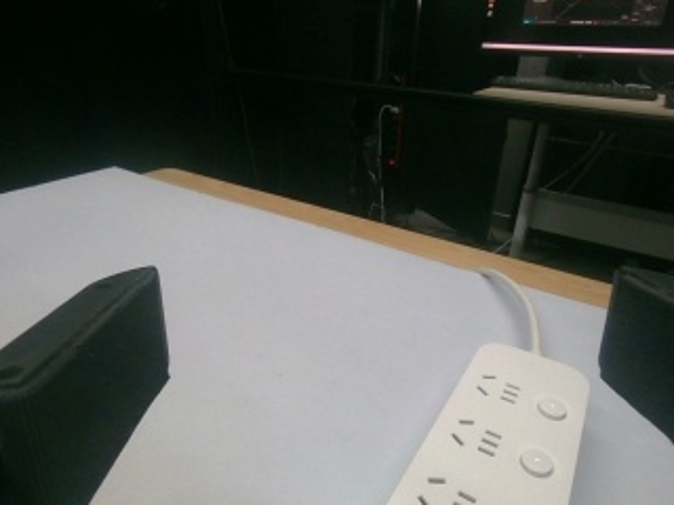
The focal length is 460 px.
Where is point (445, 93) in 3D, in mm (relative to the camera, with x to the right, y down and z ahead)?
(278, -408, 1174)

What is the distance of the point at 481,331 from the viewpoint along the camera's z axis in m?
0.37

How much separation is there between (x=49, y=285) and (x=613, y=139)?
2.13m

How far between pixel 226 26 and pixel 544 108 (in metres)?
1.08

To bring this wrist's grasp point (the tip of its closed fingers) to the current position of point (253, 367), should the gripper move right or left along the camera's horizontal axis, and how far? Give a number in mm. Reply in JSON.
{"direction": "left", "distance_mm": 65}

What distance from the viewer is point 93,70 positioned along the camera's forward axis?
98.3 cm

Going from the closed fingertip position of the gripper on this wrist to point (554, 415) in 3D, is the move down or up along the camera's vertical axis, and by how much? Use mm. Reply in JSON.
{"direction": "down", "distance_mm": 80}

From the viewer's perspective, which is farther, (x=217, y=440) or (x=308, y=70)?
(x=308, y=70)

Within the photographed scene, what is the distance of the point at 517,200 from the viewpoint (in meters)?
2.07

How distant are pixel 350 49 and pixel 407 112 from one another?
0.70 metres

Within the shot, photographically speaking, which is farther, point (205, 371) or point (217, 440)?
point (205, 371)

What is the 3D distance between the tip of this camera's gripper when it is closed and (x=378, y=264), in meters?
0.36

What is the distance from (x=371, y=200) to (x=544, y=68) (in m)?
0.88

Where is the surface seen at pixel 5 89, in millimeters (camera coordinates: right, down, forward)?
(-610, -301, 829)

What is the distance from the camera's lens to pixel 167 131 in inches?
47.00

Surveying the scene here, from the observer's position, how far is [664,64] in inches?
55.17

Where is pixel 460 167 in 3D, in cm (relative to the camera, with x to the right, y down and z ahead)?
(58.0, -40.1, 215.8)

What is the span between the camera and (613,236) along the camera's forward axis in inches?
65.62

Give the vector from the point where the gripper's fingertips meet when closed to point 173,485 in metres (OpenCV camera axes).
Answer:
(-0.091, 0.112, 0.118)

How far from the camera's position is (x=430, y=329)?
0.37 m

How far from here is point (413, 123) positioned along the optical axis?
2245 millimetres

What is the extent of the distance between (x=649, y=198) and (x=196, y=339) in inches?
83.78

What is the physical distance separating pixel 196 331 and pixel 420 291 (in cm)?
19.8

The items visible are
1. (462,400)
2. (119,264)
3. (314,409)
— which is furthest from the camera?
(119,264)

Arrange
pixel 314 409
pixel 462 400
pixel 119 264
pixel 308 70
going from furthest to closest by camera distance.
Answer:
1. pixel 308 70
2. pixel 119 264
3. pixel 314 409
4. pixel 462 400

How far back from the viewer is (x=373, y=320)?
374 millimetres

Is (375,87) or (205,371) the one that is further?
(375,87)
